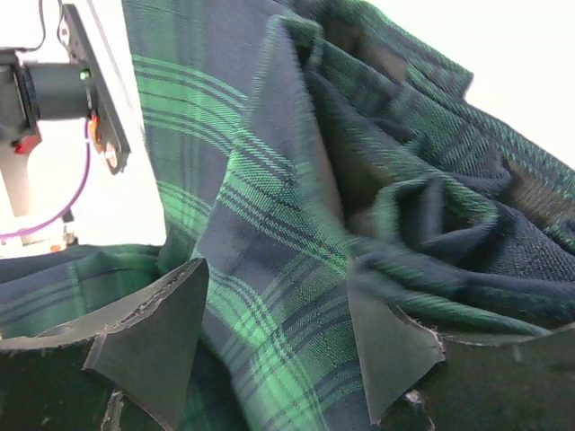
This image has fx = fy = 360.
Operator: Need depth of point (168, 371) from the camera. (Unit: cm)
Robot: About 10.2 centimetres.
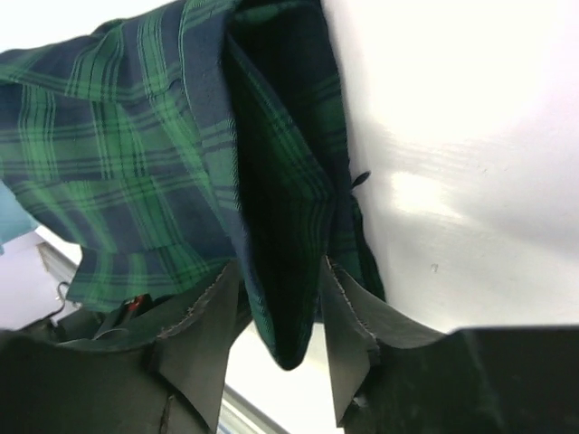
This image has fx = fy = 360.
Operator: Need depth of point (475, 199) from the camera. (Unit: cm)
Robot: About 15.8 centimetres.
